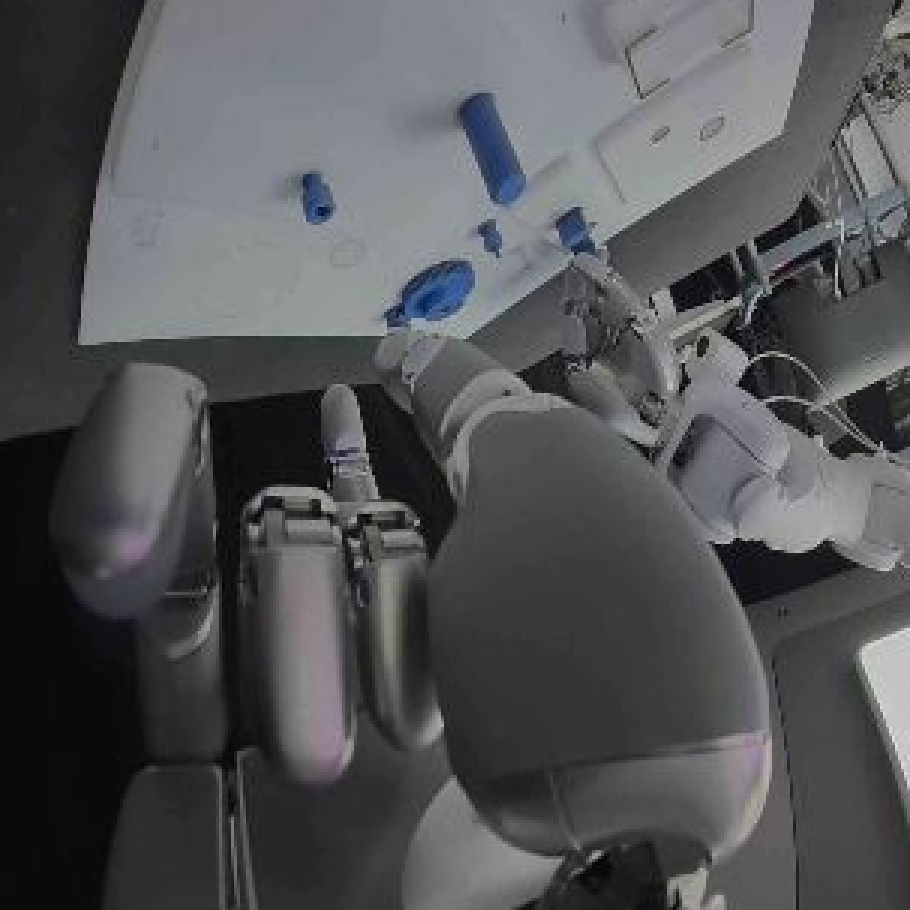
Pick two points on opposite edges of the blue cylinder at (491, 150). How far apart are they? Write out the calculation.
Physical span ~ 4.1 cm
Opposite edges: (470, 96), (513, 202)
Span in the image = sqrt((513 - 470)**2 + (202 - 96)**2) = 114 px
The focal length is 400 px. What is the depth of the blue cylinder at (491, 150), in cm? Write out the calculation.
Distance = focal length * physical span / span in the image = 400 * 4.1 / 114 = 14.4 cm
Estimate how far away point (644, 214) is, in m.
0.326
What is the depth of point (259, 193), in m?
0.139
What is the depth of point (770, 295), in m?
1.156
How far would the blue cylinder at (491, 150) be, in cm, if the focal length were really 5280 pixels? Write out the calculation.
Distance = focal length * physical span / span in the image = 5280 * 4.1 / 114 = 189.9 cm
